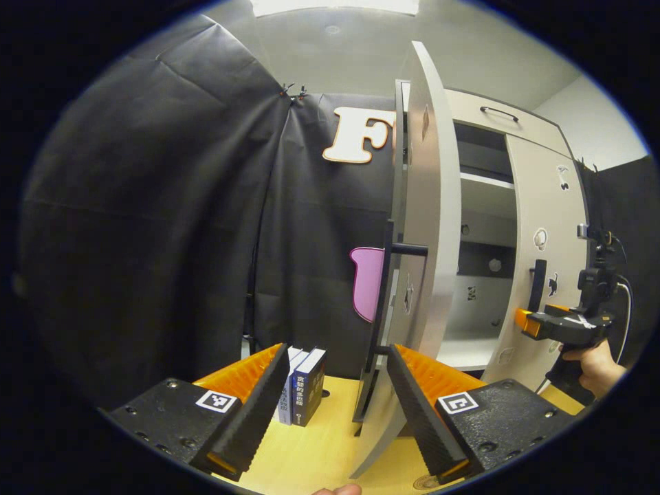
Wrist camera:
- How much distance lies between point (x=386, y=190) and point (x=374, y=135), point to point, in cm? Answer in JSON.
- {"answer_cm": 26.2}
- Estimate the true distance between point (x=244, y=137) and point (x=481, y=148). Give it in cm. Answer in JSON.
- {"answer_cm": 69.9}
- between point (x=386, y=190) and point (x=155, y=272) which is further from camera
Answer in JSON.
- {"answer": "point (x=386, y=190)"}
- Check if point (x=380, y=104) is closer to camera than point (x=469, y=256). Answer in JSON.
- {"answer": false}
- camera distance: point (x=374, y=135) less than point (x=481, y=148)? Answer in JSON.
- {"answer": false}
